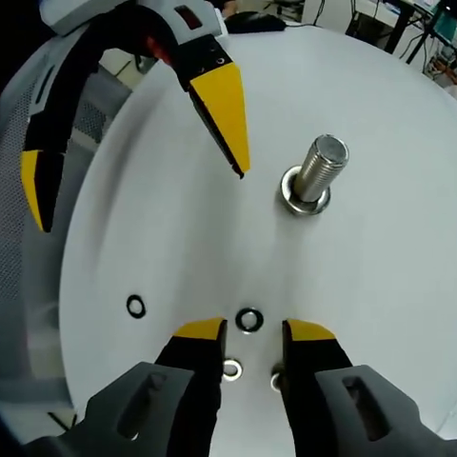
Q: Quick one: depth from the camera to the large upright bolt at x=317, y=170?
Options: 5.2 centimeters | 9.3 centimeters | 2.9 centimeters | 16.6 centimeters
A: 9.3 centimeters
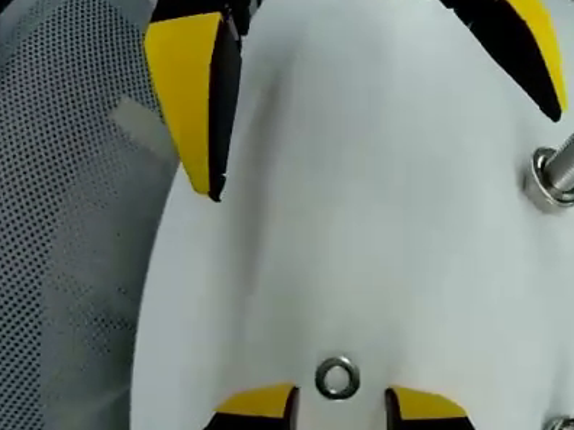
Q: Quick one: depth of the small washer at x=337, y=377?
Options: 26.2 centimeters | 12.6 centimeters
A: 12.6 centimeters
